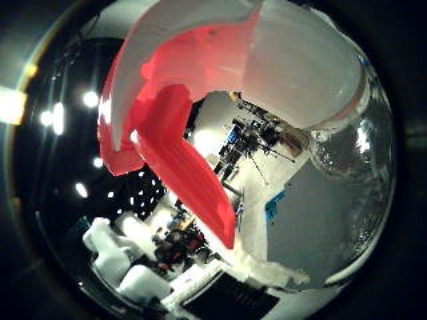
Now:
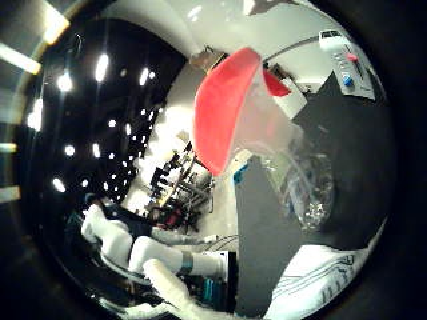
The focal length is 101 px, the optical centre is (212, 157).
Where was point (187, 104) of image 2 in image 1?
[216, 129]
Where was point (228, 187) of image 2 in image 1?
[258, 216]
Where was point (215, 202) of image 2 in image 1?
[243, 228]
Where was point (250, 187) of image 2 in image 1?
[289, 224]
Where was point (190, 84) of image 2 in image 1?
[216, 109]
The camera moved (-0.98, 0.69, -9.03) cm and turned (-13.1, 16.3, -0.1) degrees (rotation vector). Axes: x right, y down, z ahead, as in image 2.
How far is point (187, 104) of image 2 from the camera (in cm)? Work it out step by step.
Same point in image 1: (216, 129)
Lens distortion: too large to triangulate
Estimated depth ≈ 481.6 cm
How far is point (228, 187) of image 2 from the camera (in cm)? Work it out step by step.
Same point in image 1: (258, 216)
Lens distortion: too large to triangulate
Estimated depth ≈ 174.8 cm
